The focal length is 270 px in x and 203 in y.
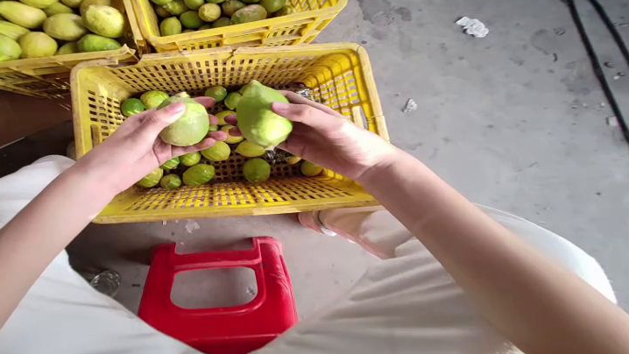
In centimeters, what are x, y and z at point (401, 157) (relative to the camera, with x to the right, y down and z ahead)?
(6.6, -2.4, 26.0)

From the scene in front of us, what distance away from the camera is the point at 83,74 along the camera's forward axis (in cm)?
32.9

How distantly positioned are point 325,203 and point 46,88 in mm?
670

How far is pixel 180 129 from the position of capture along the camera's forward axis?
0.665ft

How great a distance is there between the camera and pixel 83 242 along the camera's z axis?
0.617 m

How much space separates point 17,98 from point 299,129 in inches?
29.78

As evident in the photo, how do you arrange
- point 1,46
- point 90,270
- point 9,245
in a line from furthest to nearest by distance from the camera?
1. point 90,270
2. point 1,46
3. point 9,245

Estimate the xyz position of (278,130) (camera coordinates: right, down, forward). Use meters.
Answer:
(-0.028, -0.052, 0.241)

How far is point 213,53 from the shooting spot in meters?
0.376

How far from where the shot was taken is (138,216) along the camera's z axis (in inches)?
15.46

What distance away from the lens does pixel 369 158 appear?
0.255 meters

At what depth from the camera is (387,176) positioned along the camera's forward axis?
0.265 meters

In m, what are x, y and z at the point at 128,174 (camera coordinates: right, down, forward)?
(-0.155, 0.004, 0.207)

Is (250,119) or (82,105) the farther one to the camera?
(82,105)

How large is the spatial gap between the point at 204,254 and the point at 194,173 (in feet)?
0.762

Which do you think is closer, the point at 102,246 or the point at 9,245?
the point at 9,245

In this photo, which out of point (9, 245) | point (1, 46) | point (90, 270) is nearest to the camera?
point (9, 245)

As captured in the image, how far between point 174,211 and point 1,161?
1.977 ft

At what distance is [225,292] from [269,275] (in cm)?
24.0

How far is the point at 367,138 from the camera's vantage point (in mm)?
243

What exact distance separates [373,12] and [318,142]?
0.681 meters

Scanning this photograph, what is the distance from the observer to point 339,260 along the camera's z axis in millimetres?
802

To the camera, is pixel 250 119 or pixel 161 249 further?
pixel 161 249
